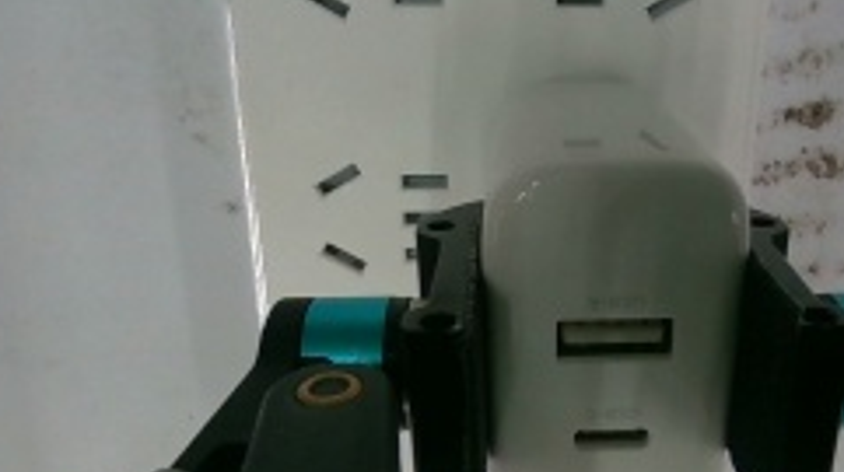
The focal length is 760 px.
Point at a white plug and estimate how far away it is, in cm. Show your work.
Pixel: (618, 218)
Edges: (492, 312), (737, 312)
Size in the image = 737 − 492 = 245 px
True size ≈ 2.9 cm
Distance from the camera = focal length × true size ÷ size in the image = 760 × 2.9 ÷ 245 = 9.0 cm
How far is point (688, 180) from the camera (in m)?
0.086
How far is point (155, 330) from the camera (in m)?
0.165
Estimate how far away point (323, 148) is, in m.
0.126
